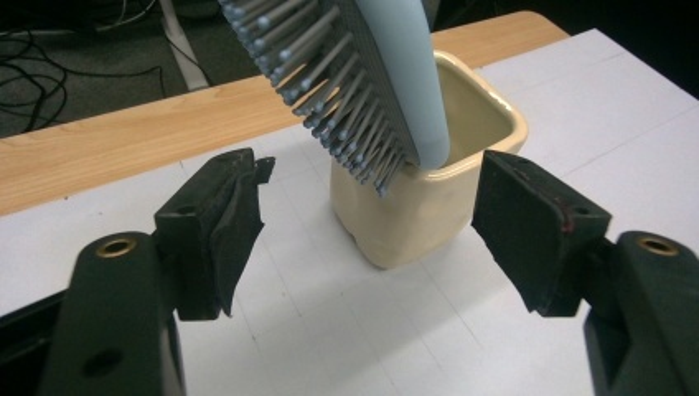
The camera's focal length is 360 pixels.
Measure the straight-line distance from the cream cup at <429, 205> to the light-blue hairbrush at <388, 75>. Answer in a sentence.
The distance of the cream cup at <429, 205> from the light-blue hairbrush at <388, 75> is about 9.3 centimeters.
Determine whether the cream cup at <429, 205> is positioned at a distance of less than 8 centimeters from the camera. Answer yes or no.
no
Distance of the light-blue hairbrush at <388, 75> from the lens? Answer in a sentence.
Seen from the camera, the light-blue hairbrush at <388, 75> lies at a depth of 9.1 centimeters.
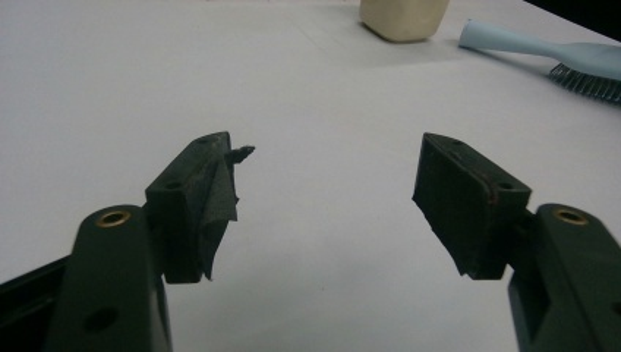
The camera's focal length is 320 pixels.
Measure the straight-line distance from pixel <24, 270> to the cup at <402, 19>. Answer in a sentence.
The distance of pixel <24, 270> from the cup at <402, 19> is about 37.4 centimeters.
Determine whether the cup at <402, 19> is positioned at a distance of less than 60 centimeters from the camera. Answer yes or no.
yes
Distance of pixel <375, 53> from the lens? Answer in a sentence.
Seen from the camera, pixel <375, 53> lies at a depth of 34.6 centimeters.
